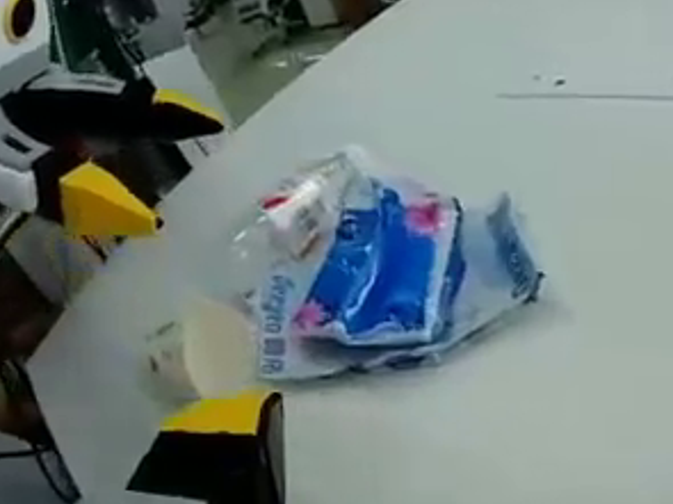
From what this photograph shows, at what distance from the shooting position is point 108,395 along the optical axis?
42.7cm

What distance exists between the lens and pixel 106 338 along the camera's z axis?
502 millimetres

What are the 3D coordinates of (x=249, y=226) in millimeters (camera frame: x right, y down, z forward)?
(-75, -20, 412)

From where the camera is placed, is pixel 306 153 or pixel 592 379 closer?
pixel 592 379

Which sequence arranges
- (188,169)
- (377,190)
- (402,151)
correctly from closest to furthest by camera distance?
(377,190)
(402,151)
(188,169)

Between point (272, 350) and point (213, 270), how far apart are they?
176mm

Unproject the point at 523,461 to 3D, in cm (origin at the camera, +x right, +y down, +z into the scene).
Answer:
(8.8, 11.2, 21.8)

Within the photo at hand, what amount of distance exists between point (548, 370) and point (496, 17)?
0.617m

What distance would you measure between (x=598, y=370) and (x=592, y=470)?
0.196 ft

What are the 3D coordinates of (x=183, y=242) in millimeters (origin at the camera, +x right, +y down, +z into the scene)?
(-189, -6, 568)

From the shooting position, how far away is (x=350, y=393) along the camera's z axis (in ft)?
1.001

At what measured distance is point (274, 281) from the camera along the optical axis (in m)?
0.389

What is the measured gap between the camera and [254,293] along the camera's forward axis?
0.406m

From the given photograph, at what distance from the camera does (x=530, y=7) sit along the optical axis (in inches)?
25.24

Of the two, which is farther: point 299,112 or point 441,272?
point 299,112

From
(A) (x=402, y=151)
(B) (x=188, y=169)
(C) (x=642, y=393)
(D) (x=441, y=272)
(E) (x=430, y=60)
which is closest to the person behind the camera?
(C) (x=642, y=393)

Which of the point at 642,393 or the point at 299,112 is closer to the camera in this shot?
the point at 642,393

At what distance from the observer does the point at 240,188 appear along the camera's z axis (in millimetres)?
597

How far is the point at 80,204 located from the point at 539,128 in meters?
0.380

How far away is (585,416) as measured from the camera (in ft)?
0.711

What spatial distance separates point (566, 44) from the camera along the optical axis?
498 millimetres

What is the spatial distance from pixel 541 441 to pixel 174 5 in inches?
227.74

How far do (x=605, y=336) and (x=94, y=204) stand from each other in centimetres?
26.9
